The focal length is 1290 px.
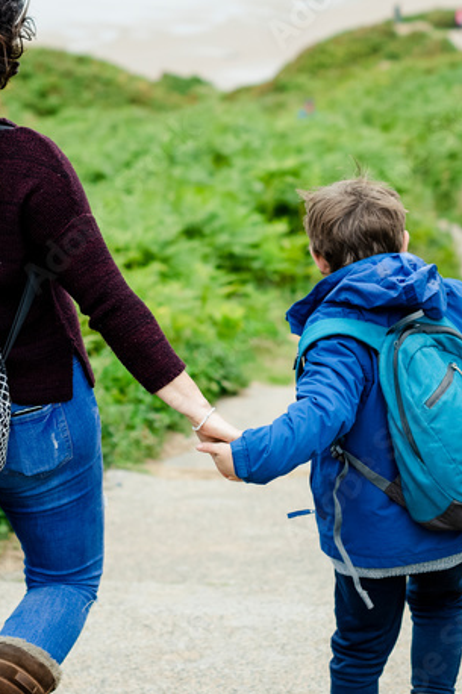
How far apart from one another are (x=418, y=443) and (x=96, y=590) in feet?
2.93

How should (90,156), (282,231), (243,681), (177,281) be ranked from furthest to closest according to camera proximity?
(90,156) > (282,231) > (177,281) > (243,681)

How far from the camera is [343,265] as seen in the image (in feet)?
10.7

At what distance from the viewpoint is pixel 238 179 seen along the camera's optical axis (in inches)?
456

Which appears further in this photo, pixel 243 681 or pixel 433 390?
pixel 243 681

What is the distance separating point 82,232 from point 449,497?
1056mm

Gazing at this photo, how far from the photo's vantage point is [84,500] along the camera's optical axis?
3.14 m

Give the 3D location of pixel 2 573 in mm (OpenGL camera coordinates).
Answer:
(-936, -919, -5413)

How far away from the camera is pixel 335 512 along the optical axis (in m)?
3.19

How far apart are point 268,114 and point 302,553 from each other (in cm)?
1395

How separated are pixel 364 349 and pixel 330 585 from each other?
2.42 metres

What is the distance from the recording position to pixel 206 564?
5.66 meters

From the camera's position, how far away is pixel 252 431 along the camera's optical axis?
9.56 ft

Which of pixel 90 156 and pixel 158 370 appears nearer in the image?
pixel 158 370

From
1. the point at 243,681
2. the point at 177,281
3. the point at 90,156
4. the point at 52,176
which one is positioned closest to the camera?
the point at 52,176

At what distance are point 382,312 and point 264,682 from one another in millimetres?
1771

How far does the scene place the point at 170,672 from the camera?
453 cm

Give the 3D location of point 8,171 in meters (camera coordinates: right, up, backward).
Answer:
(-0.50, 0.39, -2.86)

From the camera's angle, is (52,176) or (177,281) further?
(177,281)

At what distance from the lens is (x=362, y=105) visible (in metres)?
20.3

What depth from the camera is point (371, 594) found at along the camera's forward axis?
10.8ft

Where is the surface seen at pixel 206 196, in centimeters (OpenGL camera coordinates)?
(-21, 130, -1107)

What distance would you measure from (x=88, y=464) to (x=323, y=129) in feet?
37.8
